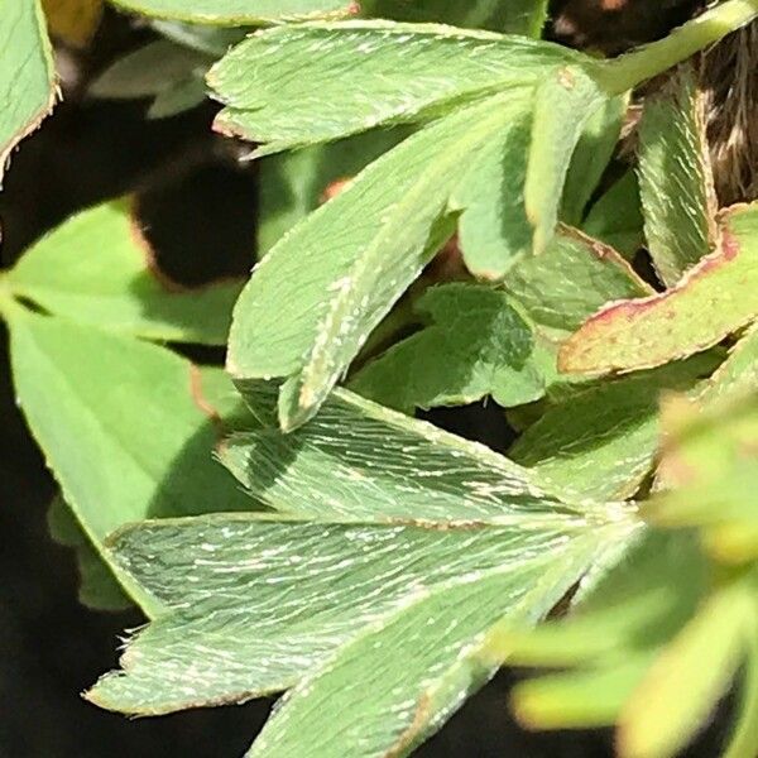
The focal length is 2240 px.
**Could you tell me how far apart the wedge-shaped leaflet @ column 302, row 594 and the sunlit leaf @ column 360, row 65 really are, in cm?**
1.4 cm

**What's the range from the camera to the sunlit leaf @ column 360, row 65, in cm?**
6.0 cm

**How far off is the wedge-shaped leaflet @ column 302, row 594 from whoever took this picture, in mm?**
61 mm

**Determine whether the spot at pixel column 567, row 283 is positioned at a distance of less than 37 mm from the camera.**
no

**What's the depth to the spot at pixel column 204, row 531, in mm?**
61 mm

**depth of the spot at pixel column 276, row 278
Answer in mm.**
60 mm

